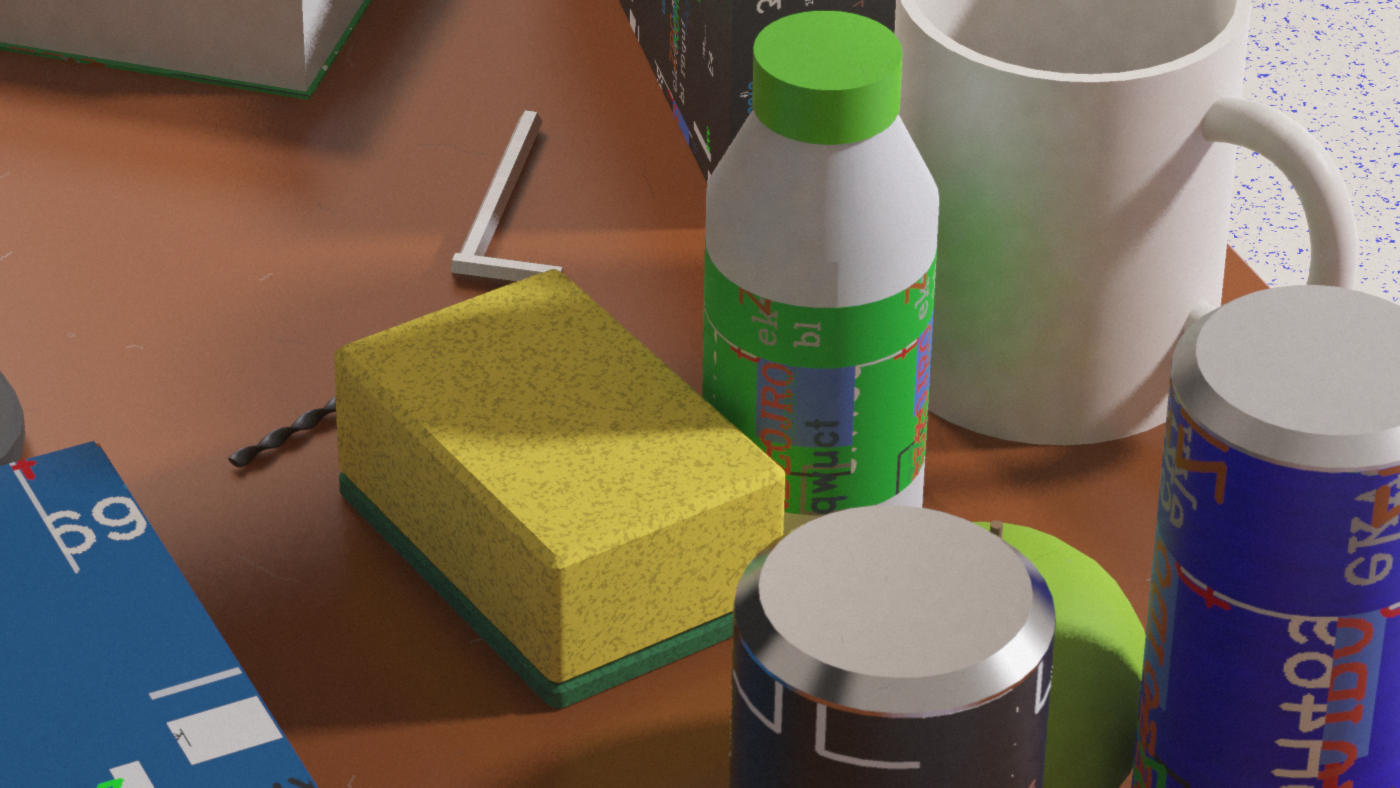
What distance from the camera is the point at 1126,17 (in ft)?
3.320

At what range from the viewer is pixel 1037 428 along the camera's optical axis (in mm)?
994

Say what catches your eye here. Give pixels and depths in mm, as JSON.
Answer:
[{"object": "hex key", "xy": [492, 214], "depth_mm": 1057}, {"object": "sponge", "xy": [554, 483], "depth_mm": 918}]

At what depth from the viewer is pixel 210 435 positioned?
3.264 ft

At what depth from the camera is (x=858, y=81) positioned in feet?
2.956

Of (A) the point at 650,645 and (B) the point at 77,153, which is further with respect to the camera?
(B) the point at 77,153

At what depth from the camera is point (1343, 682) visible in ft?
2.645

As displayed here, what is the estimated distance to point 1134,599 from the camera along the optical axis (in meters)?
0.953

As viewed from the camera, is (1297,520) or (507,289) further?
(507,289)

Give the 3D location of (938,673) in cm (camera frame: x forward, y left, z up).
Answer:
(72.5, -3.8, -4.5)

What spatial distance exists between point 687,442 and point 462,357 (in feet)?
0.182

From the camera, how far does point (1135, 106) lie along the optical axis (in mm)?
946

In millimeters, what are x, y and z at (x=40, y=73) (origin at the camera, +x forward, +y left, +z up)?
(1112, 162, 79)

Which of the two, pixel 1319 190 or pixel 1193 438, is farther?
pixel 1319 190

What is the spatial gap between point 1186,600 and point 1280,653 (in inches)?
0.77

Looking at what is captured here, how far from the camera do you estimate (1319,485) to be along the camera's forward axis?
779 mm

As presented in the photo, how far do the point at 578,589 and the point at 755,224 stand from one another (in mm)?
82

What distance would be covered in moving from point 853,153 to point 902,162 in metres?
0.013
